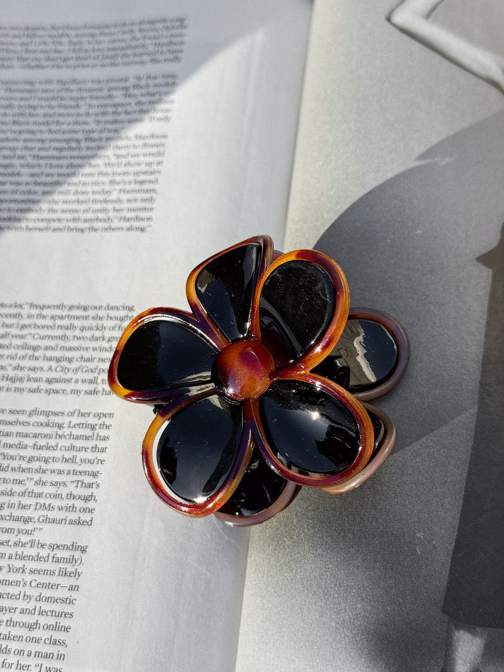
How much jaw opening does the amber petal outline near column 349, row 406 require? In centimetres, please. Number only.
3.3

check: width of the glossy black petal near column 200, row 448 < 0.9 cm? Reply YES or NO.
NO.

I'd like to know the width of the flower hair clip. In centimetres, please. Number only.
7.9

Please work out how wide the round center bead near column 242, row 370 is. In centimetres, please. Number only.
1.8

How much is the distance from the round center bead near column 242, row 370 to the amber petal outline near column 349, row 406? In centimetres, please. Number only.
3.1

